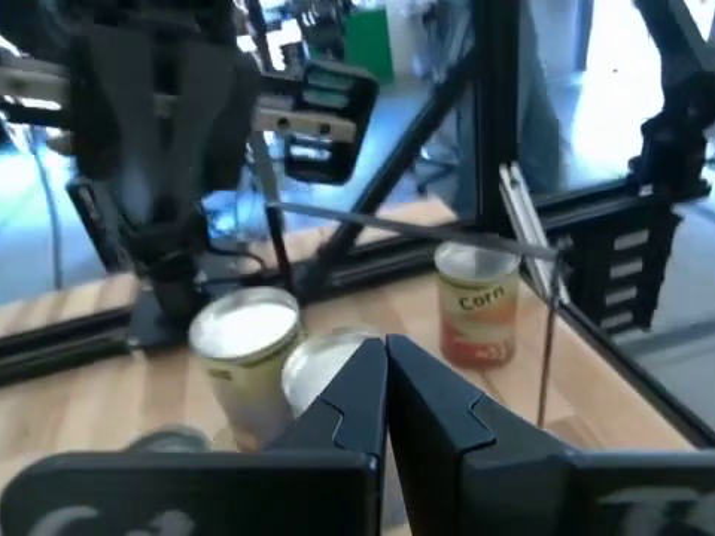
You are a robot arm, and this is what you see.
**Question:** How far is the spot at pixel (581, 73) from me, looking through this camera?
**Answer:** 337.7 centimetres.

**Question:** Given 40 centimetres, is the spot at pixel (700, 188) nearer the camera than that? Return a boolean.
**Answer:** False

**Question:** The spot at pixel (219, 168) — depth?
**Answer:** 19.9 centimetres.

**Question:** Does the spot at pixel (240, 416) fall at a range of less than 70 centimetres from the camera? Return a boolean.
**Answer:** True

